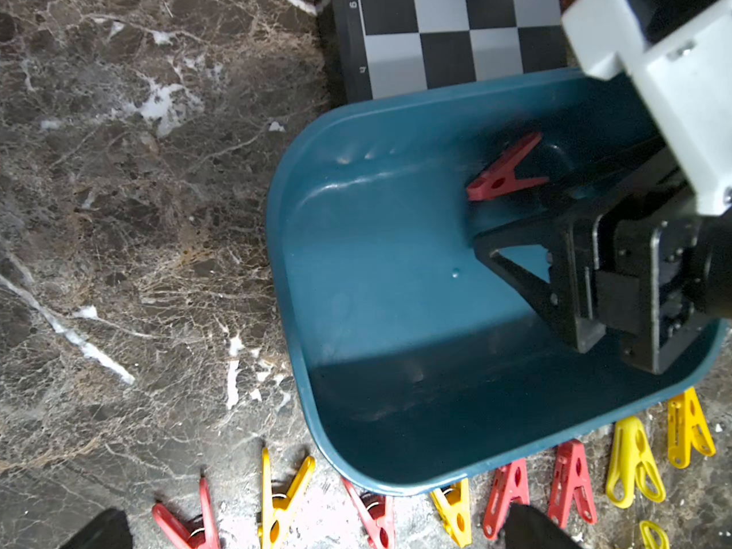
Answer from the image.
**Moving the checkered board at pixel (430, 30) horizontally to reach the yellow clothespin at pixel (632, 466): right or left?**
Right

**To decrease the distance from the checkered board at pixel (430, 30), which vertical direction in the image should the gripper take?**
Up

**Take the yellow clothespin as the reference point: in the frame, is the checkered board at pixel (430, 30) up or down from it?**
Up

